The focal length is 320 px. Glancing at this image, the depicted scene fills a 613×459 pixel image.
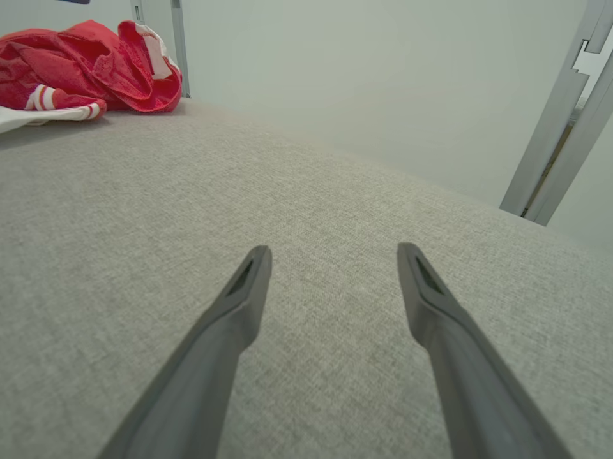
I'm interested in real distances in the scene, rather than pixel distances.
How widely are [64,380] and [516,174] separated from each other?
0.575 meters

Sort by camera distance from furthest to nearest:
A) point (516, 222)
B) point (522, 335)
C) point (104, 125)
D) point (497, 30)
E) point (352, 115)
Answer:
point (352, 115), point (497, 30), point (104, 125), point (516, 222), point (522, 335)

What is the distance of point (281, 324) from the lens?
120 mm

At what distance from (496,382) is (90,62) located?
0.410 metres

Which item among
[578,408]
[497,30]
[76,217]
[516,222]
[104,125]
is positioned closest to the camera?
[578,408]

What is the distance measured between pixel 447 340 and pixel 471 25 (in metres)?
0.544

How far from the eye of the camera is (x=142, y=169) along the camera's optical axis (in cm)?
22.0

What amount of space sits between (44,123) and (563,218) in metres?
0.658

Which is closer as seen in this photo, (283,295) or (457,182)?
(283,295)

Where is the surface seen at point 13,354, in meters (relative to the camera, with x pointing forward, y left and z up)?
(0.105, 0.097, -0.041)

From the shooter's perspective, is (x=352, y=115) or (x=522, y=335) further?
(x=352, y=115)

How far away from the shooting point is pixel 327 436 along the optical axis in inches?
3.49

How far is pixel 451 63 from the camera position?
48.4cm

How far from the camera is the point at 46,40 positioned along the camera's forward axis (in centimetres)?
30.7

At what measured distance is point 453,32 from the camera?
0.467 metres

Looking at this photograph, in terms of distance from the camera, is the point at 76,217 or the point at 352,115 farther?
the point at 352,115

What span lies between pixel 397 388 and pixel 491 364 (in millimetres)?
47

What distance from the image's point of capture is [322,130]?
2.334 feet

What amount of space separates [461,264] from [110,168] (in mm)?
230

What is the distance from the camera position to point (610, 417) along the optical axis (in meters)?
0.097

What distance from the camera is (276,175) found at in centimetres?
23.0

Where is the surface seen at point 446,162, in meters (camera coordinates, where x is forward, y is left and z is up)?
(0.547, -0.250, 0.118)

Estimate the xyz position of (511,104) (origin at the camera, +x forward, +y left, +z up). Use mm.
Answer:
(449, -307, 187)
